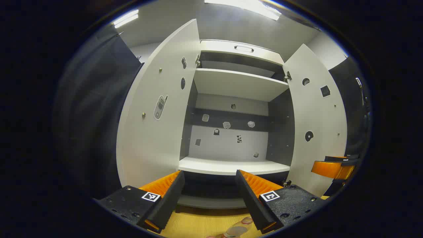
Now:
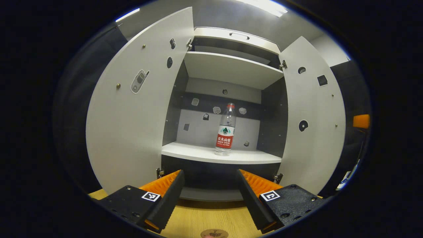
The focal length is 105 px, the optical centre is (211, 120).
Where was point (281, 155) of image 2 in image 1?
[289, 164]
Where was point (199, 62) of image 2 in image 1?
[207, 79]
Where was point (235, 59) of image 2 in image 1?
[242, 76]
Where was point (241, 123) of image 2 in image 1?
[250, 136]
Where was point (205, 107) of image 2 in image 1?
[215, 123]
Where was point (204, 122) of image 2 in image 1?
[215, 137]
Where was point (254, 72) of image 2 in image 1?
[260, 86]
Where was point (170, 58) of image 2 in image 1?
[183, 78]
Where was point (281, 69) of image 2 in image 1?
[286, 81]
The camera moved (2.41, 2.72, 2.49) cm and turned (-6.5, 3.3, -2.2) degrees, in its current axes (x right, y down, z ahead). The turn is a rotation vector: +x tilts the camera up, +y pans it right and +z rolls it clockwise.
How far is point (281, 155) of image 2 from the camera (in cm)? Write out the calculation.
Same point in image 1: (289, 164)
Lens distortion: too large to triangulate
Depth by eye ≈ 36.5 cm
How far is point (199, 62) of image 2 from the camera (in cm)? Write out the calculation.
Same point in image 1: (207, 79)
Lens distortion: too large to triangulate
Depth by eye ≈ 42.9 cm
